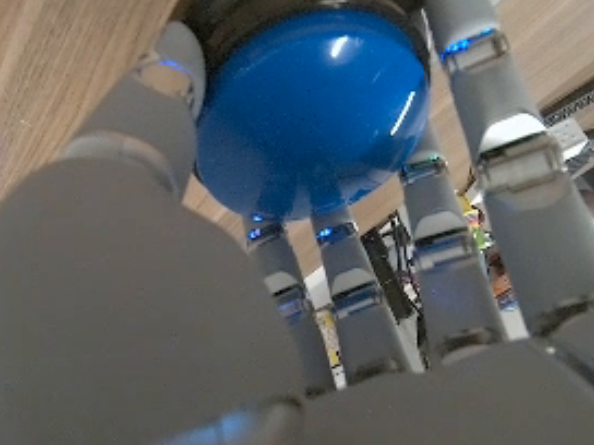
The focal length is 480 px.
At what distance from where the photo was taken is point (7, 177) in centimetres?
38.8

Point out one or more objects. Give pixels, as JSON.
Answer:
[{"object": "button", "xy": [302, 81]}]

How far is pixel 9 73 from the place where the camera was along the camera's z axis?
313 mm

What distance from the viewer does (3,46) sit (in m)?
0.296

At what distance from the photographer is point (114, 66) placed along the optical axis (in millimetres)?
346

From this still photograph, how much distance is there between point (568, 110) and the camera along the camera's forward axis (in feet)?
2.889

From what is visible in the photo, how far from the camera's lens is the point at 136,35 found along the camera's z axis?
1.094 feet
